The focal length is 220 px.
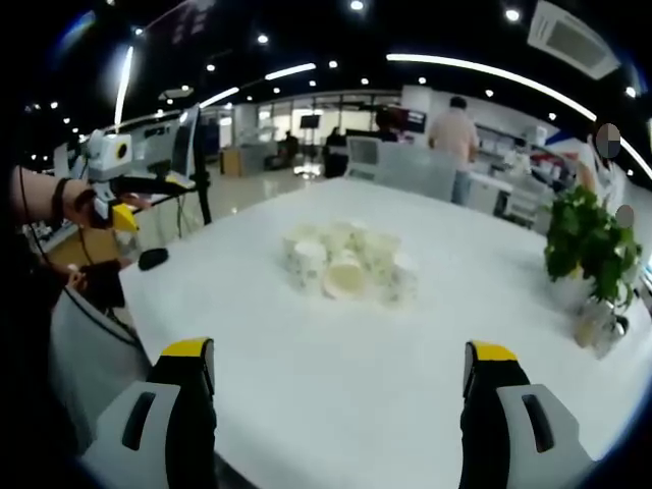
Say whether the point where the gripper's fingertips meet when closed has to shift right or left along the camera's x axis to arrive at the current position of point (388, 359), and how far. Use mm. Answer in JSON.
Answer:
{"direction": "right", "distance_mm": 62}

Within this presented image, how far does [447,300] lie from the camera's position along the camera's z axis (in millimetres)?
382

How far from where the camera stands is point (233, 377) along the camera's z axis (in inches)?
8.93

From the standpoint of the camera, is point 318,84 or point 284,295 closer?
point 284,295

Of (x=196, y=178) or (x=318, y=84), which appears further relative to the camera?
(x=318, y=84)

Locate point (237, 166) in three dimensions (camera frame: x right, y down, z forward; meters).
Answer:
(-2.440, -2.009, 4.663)

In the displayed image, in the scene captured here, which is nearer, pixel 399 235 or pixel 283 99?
pixel 399 235

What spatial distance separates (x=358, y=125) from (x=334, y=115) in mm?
710

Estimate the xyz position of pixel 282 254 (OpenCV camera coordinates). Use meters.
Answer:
(-0.129, 0.014, 0.503)

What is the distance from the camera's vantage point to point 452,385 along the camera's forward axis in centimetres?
22.5

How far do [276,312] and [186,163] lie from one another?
51.0 cm

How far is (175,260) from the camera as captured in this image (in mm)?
445

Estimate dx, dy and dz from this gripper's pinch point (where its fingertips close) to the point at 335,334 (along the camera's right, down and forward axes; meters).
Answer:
(-0.014, 0.076, 0.183)

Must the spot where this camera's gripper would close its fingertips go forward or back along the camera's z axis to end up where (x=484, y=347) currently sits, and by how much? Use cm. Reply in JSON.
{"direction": "back", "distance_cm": 4.7}

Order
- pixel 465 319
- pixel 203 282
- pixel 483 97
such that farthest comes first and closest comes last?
pixel 483 97 → pixel 203 282 → pixel 465 319

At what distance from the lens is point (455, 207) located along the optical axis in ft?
3.138

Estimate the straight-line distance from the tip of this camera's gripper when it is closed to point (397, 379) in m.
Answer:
0.180

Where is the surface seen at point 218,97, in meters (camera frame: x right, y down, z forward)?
(-3.252, -4.140, 4.192)

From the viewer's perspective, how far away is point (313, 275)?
1.198 feet

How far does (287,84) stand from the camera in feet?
15.067

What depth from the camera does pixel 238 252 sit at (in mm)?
499

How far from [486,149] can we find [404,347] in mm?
5018

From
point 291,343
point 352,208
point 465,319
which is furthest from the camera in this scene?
point 352,208

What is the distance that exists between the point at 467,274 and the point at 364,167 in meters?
2.059

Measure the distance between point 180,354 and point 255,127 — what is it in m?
6.255

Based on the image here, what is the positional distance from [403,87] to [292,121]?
3112mm

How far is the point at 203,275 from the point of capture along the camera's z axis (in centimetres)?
40.7
